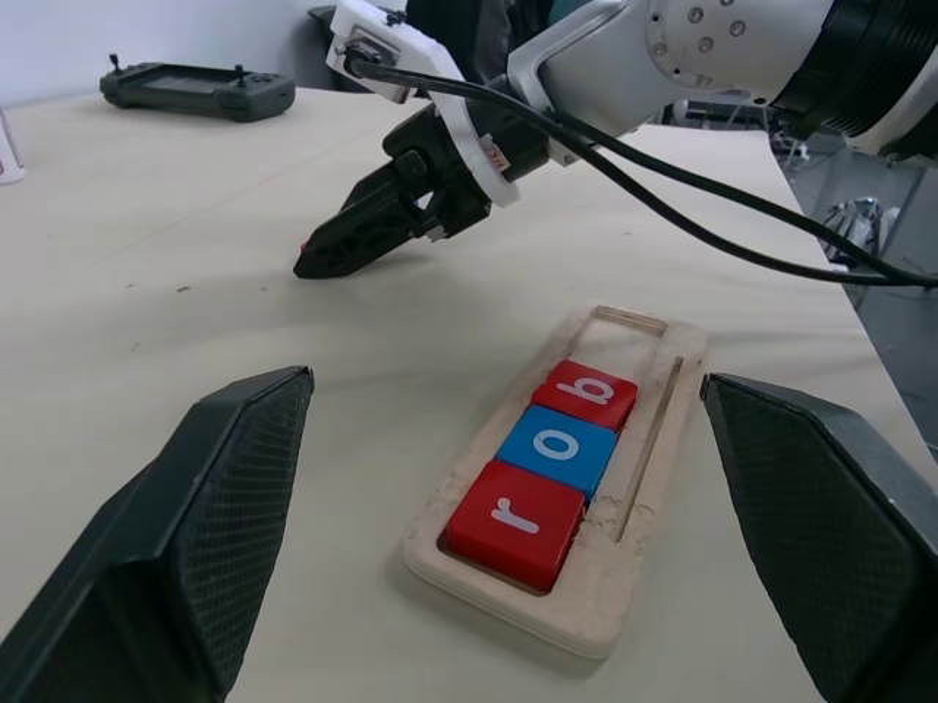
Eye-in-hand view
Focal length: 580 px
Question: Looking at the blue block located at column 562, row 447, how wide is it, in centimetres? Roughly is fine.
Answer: About 3 centimetres.

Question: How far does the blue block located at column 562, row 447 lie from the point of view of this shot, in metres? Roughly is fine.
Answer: About 0.19 metres.

